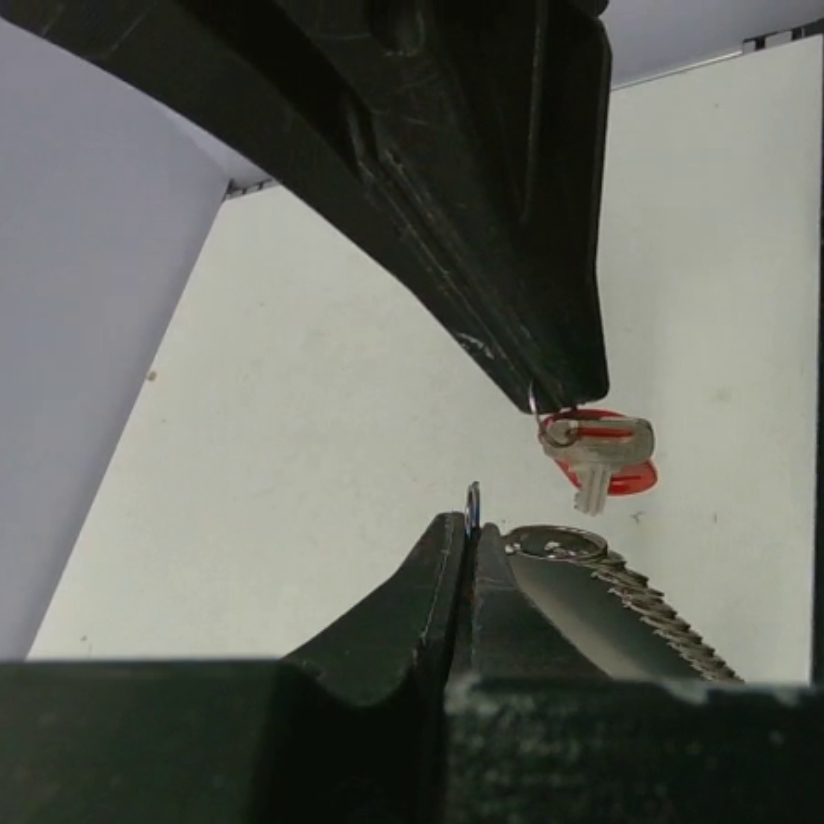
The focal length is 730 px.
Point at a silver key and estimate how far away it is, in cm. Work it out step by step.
Position in the image: (595, 454)
Edges: (570, 470), (651, 425)
Apparent size = sqrt((651 - 570)^2 + (470 - 425)^2) = 93 px
Real size ≈ 2.0 cm
Distance = focal length * real size / apparent size = 730 * 2.0 / 93 = 15.7 cm
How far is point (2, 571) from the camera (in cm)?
69.0
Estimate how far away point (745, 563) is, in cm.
43.0
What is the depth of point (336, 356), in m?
0.685
